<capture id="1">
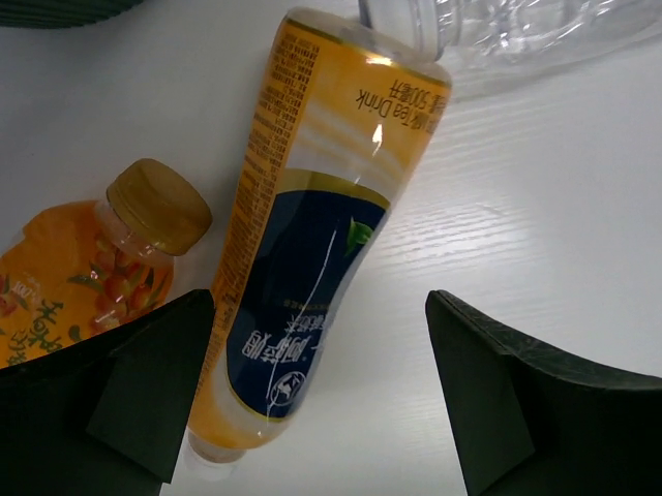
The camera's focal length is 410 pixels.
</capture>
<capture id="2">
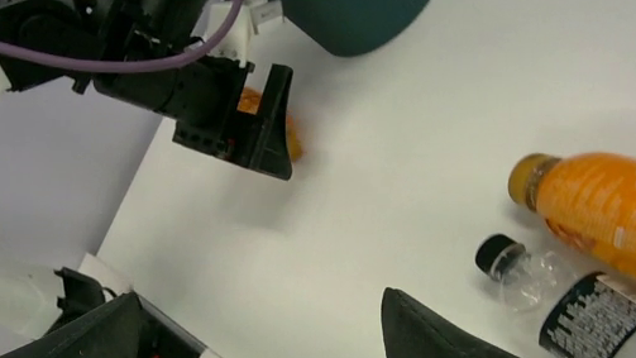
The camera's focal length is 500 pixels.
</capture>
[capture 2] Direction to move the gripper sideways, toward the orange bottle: right.
